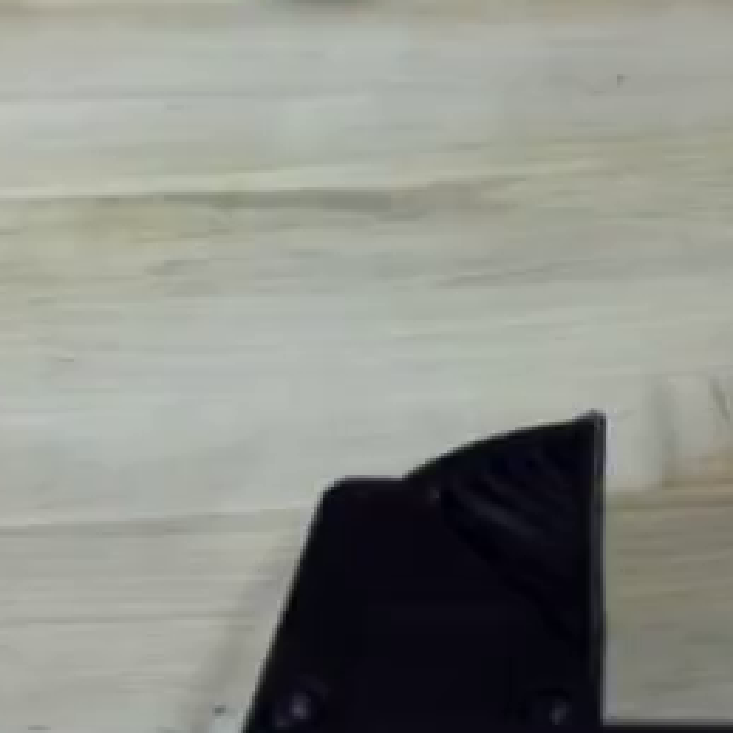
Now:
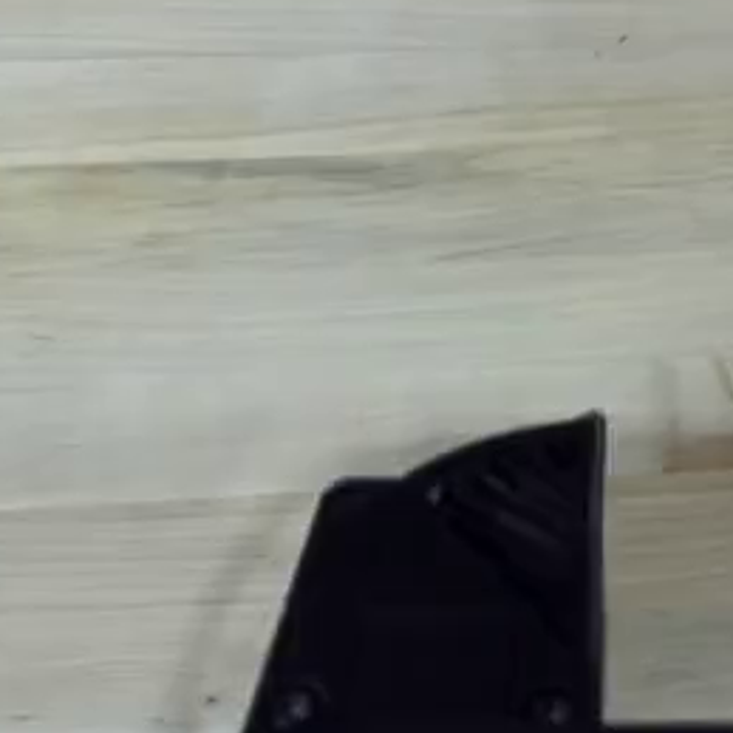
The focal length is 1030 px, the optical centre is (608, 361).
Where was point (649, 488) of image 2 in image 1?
[647, 503]
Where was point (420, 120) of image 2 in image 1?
[426, 154]
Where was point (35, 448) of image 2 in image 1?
[54, 466]
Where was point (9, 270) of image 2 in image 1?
[33, 296]
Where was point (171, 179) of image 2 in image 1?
[189, 210]
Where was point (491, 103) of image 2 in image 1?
[494, 138]
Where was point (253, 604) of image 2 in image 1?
[262, 617]
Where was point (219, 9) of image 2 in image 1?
[237, 52]
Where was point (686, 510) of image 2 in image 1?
[682, 525]
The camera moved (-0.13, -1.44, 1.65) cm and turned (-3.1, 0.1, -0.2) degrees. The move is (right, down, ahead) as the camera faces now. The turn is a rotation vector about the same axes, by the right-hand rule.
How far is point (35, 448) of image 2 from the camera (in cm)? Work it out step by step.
Same point in image 1: (54, 466)
Lens distortion: small
Corrected for the turn = (54, 466) rotated by (3.1, -0.1, 0.2) degrees = (54, 408)
Parallax in y = 408 - 448 = -40 px
Pixels from centre = 408 - 361 = 47 px
Depth = (focal length * move down - pixels from centre * move ahead) / parallax = (1030 * (-1.44) - 47 * 1.65) / (-40) = (-1483.2 - 77.55) / (-40) = -1560.75 / (-40) = 39.0 cm
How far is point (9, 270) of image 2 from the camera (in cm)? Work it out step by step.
Same point in image 1: (33, 296)
Lens distortion: small
Corrected for the turn = (33, 296) rotated by (3.1, -0.1, 0.2) degrees = (28, 238)
Parallax in y = 238 - 270 = -32 px
Pixels from centre = 238 - 361 = -123 px
Depth = (focal length * move down - pixels from centre * move ahead) / parallax = (1030 * (-1.44) - (-123) * 1.65) / (-32) = (-1483.2 - (-202.95)) / (-32) = -1280.25 / (-32) = 40.0 cm
